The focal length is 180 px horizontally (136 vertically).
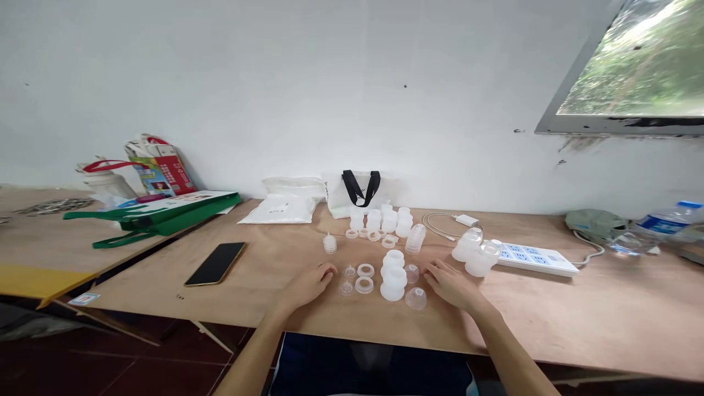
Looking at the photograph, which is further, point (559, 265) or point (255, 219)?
point (255, 219)

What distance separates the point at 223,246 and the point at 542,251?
0.961 m

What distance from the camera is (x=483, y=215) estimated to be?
763mm

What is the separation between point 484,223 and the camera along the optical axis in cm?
68.4

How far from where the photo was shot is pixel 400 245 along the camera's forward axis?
0.556 meters

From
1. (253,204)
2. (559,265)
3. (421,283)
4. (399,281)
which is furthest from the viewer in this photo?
(253,204)

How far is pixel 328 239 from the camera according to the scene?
1.669 ft

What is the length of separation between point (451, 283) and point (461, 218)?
0.458 m

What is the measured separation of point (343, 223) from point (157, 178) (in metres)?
0.813

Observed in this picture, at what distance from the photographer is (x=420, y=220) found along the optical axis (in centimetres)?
72.0

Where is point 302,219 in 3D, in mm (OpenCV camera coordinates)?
(-201, 97, 647)

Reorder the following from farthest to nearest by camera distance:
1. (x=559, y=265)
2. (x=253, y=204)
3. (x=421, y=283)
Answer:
1. (x=253, y=204)
2. (x=559, y=265)
3. (x=421, y=283)

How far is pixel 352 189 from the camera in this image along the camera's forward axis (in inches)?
22.79

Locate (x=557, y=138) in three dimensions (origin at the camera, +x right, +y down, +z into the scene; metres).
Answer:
(0.708, -0.285, 0.621)

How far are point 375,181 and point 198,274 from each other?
594 millimetres

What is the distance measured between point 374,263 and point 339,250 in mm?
117

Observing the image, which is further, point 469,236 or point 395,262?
point 469,236

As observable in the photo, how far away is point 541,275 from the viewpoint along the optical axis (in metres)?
0.461

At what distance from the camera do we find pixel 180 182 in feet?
2.596

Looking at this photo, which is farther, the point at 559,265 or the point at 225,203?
the point at 225,203

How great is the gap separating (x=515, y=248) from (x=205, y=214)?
1.113 meters

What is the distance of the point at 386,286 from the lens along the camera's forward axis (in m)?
0.365

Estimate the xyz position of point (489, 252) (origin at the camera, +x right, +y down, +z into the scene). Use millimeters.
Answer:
(319, 169, 424)
